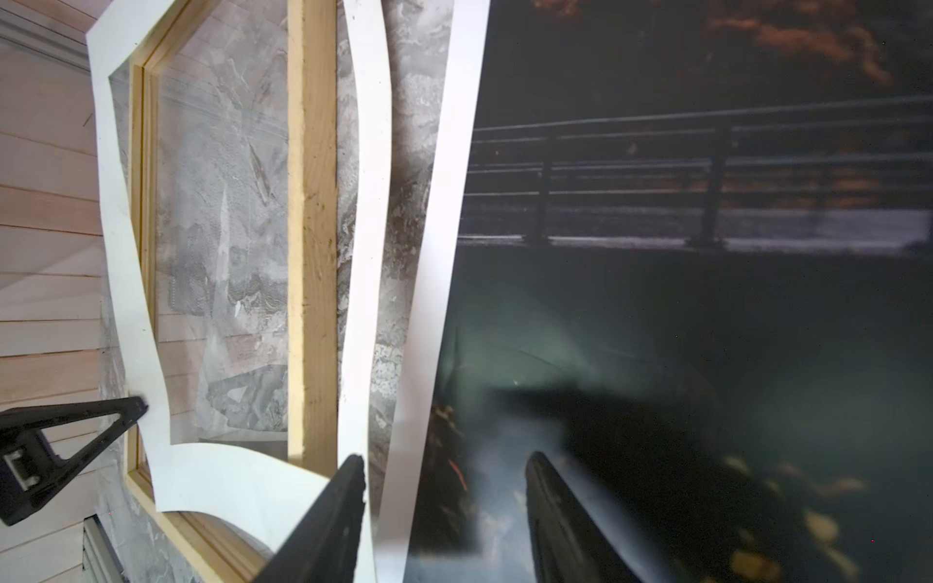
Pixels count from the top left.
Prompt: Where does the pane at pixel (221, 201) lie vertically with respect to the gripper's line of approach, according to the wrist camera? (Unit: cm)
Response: up: 2.7 cm

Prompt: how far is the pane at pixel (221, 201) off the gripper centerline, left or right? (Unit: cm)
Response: left: 17.4 cm

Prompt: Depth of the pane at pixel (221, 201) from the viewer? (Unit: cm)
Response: roughly 26.1 cm

